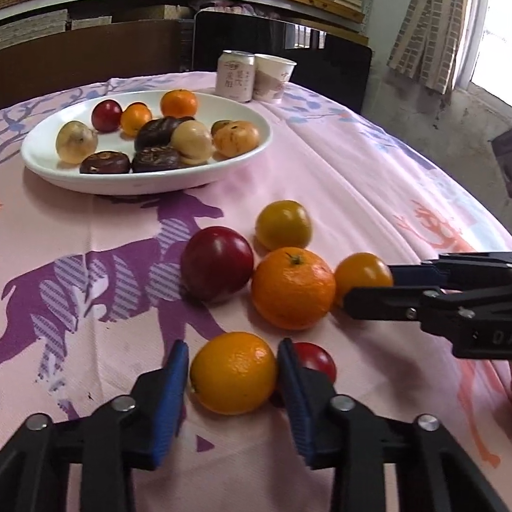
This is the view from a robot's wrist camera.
Q: Distance of the paper cup at [274, 79] from the lens?
1. 1.61 m
2. 1.02 m
3. 0.41 m
4. 0.65 m
A: 3
Q: Width of the dark red plum at [217, 262] please. Round it.
A: 0.04 m
Q: Give me the width of the stemmed mandarin at [293, 286], please.
1. 0.20 m
2. 0.04 m
3. 0.09 m
A: 2
Q: Can you see whether the yellow-orange fruit at [284, 224] or the dark red plum at [217, 262] is farther from the camera?
1. the dark red plum
2. the yellow-orange fruit
A: 2
Q: Which is further into the scene, the drink can at [235, 76] or the white plate at [150, 184]?
1. the white plate
2. the drink can
A: 2
Q: Judging from the image, how far is the orange at [234, 373] from the drink can at [235, 76]?
1. 0.46 m
2. 0.13 m
3. 0.24 m
4. 0.87 m
A: 1
